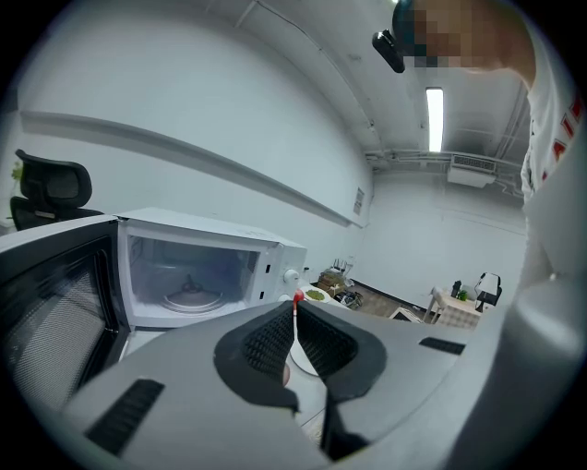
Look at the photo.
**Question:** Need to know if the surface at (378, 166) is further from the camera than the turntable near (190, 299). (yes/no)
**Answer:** yes

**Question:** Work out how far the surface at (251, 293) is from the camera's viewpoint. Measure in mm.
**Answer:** 343 mm

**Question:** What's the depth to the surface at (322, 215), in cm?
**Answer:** 220.3 cm

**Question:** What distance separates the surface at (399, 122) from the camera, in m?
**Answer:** 1.621 m

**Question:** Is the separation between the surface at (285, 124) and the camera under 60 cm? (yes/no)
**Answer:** no

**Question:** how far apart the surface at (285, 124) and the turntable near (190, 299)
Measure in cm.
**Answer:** 170.4 cm

